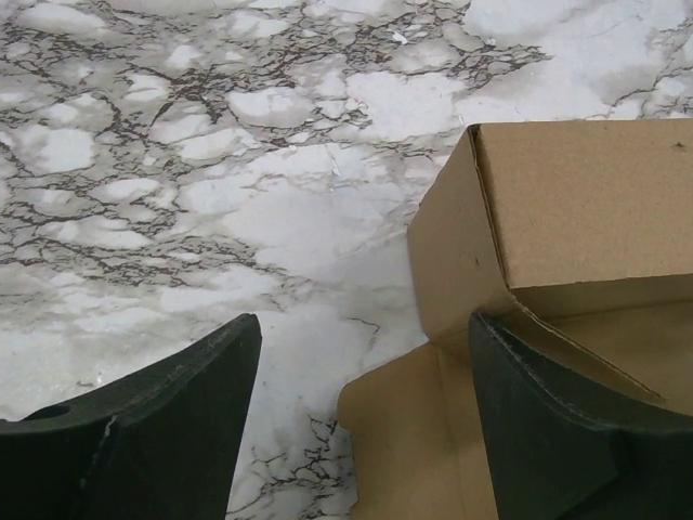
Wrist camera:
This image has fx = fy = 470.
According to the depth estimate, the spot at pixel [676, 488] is 2 inches from the camera.
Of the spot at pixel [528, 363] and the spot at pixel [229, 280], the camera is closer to the spot at pixel [528, 363].
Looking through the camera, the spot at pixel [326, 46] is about 10 inches away.
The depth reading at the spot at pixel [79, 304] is 8 inches.
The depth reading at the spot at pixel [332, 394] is 8 inches.
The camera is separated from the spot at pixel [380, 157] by 9 inches.
